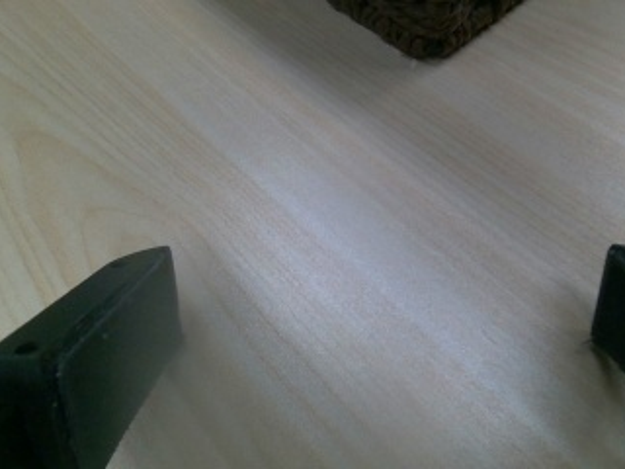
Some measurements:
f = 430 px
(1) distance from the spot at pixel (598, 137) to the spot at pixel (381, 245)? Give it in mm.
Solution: 70mm
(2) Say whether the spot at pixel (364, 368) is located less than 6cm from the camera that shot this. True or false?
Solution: False
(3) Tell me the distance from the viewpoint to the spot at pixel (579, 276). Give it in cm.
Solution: 9.5cm
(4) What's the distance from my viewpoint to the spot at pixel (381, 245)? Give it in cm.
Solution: 10.3cm
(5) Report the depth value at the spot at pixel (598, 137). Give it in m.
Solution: 0.111m
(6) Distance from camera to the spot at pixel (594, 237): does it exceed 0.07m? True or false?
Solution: True
